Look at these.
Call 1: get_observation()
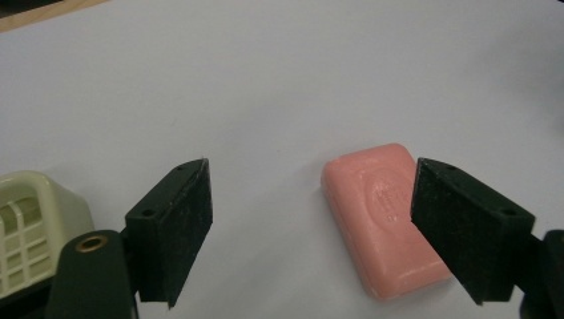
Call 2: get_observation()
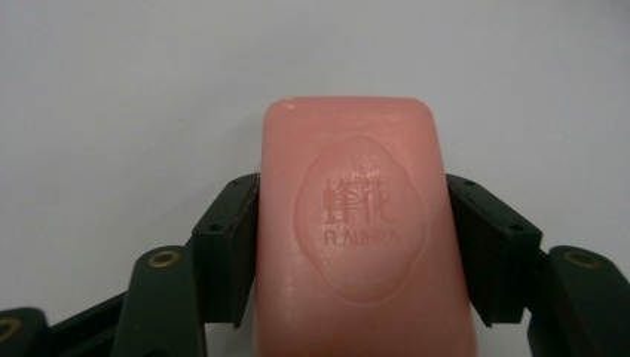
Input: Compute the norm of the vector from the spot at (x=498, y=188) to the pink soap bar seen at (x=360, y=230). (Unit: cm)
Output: 7.0 cm
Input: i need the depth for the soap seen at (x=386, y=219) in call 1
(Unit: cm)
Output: 14.3 cm
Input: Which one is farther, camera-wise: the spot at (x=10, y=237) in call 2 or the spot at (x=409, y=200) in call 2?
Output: the spot at (x=10, y=237) in call 2
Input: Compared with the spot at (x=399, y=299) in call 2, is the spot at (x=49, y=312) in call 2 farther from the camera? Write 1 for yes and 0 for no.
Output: 1
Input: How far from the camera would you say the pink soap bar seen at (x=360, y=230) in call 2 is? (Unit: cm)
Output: 7.6 cm
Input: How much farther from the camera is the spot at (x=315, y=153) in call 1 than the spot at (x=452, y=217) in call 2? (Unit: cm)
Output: 11.8 cm
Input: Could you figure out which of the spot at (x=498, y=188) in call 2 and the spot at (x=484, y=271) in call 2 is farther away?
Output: the spot at (x=498, y=188) in call 2
